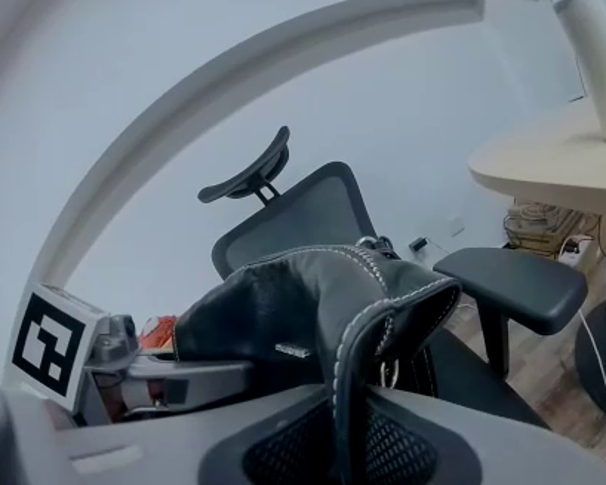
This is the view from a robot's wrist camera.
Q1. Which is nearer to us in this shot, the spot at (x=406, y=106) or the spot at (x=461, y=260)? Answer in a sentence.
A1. Between the spot at (x=406, y=106) and the spot at (x=461, y=260), the one that comes first in depth is the spot at (x=461, y=260).

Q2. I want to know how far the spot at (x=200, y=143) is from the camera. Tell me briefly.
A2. The depth of the spot at (x=200, y=143) is 88.5 centimeters.

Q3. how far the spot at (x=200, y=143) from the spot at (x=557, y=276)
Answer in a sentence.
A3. The direct distance between the spot at (x=200, y=143) and the spot at (x=557, y=276) works out to 108.5 centimeters.

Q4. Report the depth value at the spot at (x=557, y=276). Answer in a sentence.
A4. The estimated depth of the spot at (x=557, y=276) from the camera is 11.9 centimeters.

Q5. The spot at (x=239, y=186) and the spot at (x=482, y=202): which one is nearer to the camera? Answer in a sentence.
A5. When the spot at (x=239, y=186) and the spot at (x=482, y=202) are compared by distance to the camera, the closer is the spot at (x=239, y=186).

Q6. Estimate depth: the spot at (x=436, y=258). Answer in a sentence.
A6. The camera is separated from the spot at (x=436, y=258) by 95.7 centimeters.

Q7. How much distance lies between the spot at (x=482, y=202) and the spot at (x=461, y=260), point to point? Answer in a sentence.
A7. Measured in 3D, the distance from the spot at (x=482, y=202) to the spot at (x=461, y=260) is 95.1 centimeters.

